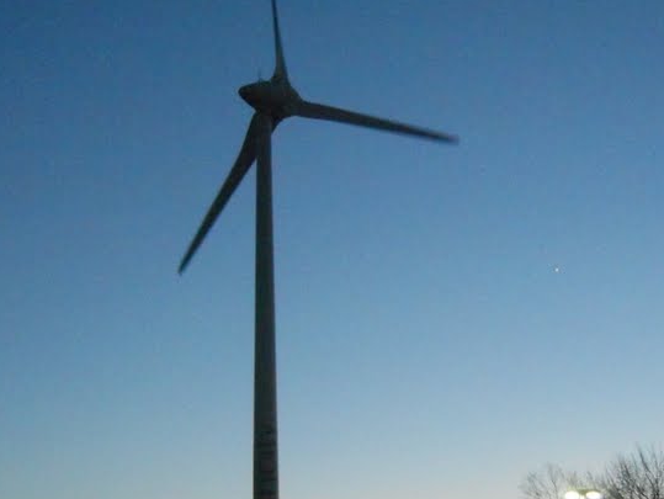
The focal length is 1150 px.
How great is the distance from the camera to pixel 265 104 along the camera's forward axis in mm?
62997

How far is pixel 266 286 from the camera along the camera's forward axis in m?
60.1

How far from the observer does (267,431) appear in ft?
199

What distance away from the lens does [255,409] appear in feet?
201

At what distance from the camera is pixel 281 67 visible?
6443 cm

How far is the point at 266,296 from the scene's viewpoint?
60127mm

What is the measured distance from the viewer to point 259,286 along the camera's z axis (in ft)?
198
